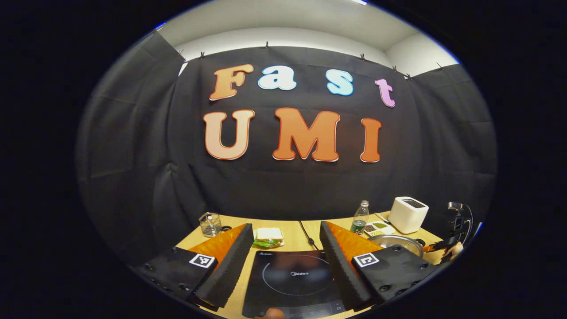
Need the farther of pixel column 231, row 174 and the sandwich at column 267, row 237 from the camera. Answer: pixel column 231, row 174
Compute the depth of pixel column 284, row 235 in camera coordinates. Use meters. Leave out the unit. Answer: 0.555
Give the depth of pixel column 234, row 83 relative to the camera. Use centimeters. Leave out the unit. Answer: 78.1
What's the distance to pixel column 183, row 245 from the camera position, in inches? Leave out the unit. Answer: 14.0
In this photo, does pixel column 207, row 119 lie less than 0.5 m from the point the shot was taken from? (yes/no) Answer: no
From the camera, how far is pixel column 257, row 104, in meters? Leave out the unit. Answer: 0.774
